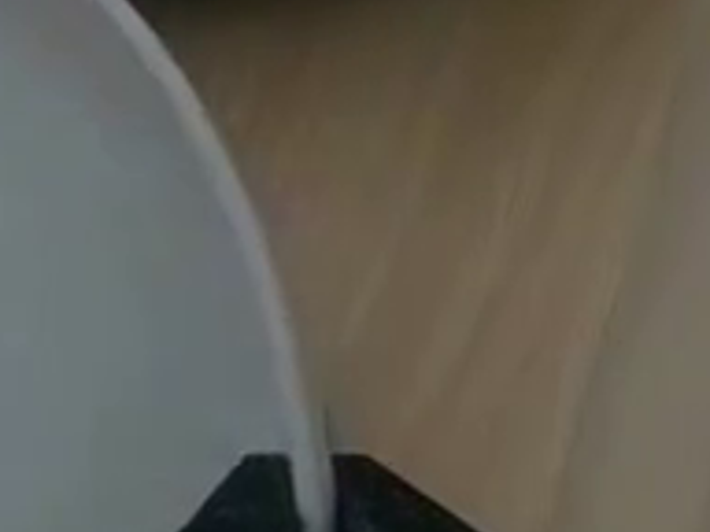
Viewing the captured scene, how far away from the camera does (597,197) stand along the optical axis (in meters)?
0.21

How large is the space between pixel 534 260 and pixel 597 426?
30mm

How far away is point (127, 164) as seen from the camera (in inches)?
5.04

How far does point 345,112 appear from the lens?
219 mm

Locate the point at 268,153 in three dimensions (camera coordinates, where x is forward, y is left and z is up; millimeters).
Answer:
(216, 16, 20)

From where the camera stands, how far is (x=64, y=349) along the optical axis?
131 mm

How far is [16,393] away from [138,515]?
22 millimetres

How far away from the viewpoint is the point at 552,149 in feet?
0.70

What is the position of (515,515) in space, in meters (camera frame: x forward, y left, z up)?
(0.185, -0.024, -0.038)

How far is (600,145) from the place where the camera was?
21.3 cm

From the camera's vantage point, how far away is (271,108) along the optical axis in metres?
0.22

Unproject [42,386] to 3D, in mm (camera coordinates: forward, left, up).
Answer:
(131, 35, -14)

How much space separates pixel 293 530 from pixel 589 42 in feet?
0.50

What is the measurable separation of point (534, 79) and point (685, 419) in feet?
0.22

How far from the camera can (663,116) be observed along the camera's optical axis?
0.704ft

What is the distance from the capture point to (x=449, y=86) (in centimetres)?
22.0

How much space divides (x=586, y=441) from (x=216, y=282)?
0.288 ft

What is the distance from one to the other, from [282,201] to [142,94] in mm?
89
